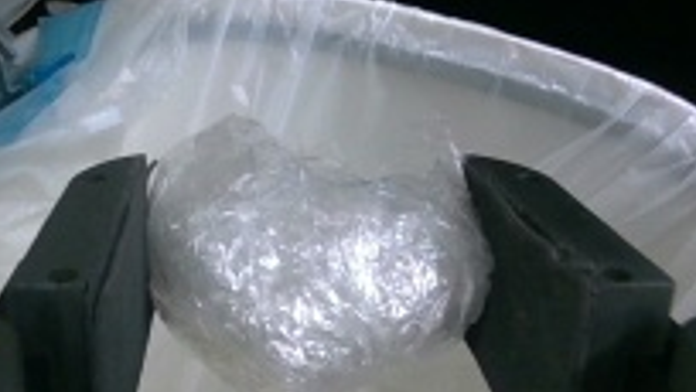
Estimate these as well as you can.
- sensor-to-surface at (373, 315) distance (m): 0.090
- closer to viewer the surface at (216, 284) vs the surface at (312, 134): surface at (216, 284)
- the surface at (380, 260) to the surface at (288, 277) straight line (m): 0.011
